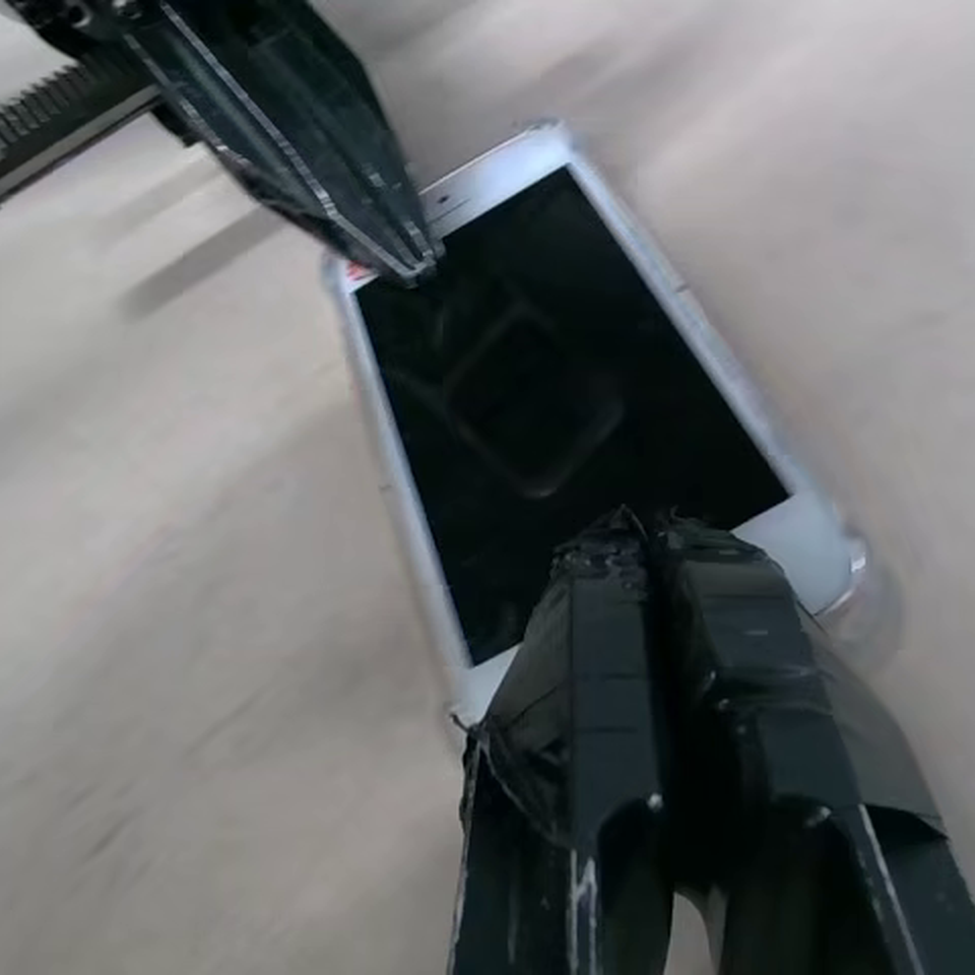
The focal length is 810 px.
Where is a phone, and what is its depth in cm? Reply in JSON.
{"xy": [553, 384], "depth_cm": 13.3}
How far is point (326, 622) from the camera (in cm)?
12.3
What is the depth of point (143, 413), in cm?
15.9
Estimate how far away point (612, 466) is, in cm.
12.3
